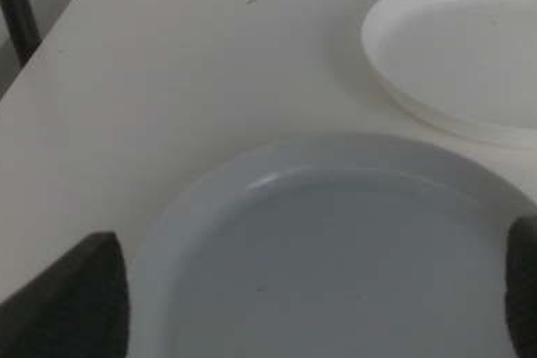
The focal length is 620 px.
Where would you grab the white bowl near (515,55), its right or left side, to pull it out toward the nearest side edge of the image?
Right.
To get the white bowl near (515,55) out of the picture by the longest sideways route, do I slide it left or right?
Left.
